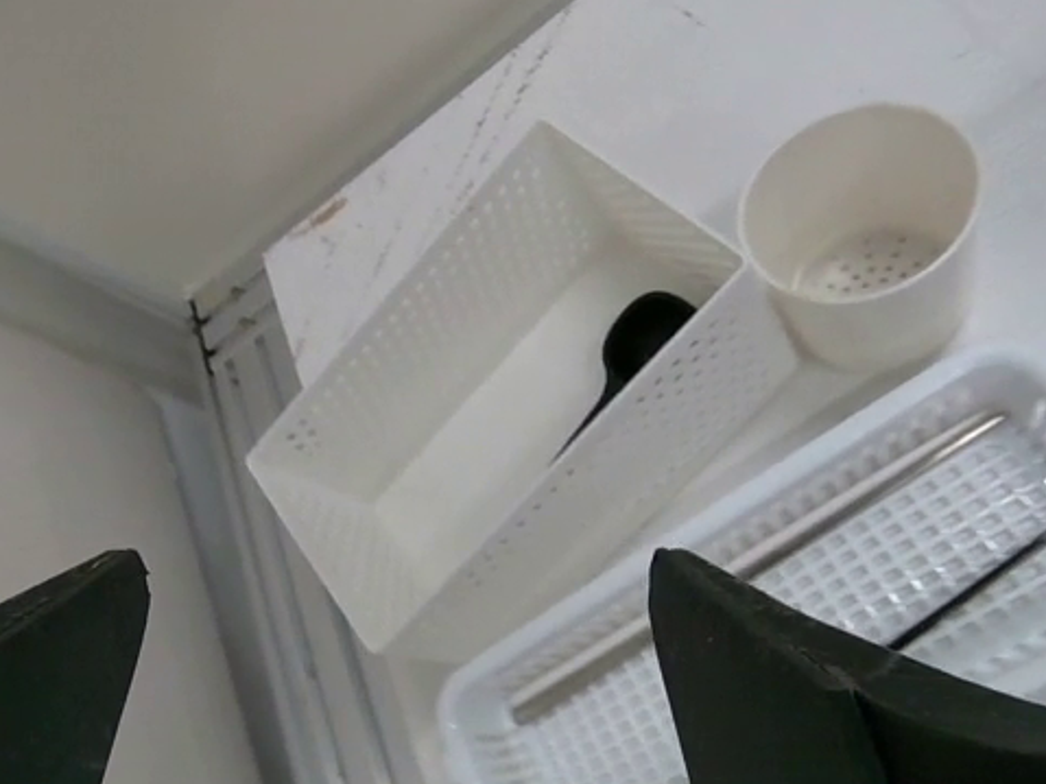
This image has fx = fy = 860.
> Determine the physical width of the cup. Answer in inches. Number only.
2.9
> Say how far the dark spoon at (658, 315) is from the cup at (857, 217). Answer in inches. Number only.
3.5
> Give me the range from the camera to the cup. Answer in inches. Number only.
14.0
